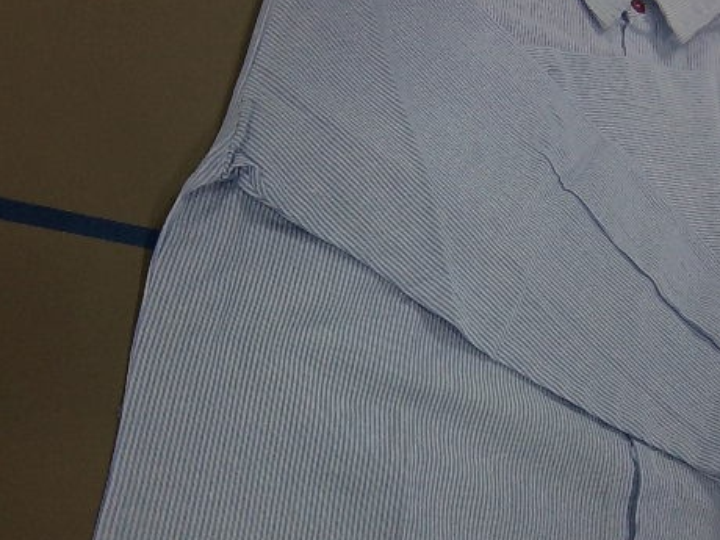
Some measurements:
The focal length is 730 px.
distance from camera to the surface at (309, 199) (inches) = 14.8
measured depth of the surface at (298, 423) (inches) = 13.2
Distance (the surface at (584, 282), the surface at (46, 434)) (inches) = 11.5
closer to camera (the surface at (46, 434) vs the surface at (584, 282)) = surface at (46, 434)
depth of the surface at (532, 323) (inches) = 15.8
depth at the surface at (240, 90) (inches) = 15.2
